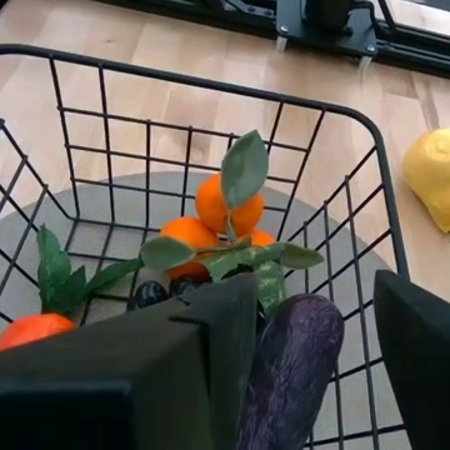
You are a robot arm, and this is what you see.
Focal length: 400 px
> If held right in front of the wrist camera, which would block more of the view, the yellow fruit at (448, 158) or the green leaf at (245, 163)?
the yellow fruit
> Suppose the right arm holds the green leaf and the left arm holds the yellow fruit at (448, 158), each across its width. Which arm has its fingers closer together, left arm or right arm?
right arm
> Sorting objects by depth in ascending order, with depth measured from the camera, which comes last, the yellow fruit at (448, 158) or the green leaf?
the yellow fruit
> Suppose a lens blur is added that grows stronger with distance from the camera. Which of the purple eggplant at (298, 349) or the yellow fruit at (448, 158) would be less blurred?
the purple eggplant
> Would a leftward swipe starting at the yellow fruit at (448, 158), as seen by the camera, head toward the green leaf?
yes
> With y measured downward from the top of the image, whose center has the higher y number, the yellow fruit at (448, 158) or the purple eggplant?
the purple eggplant
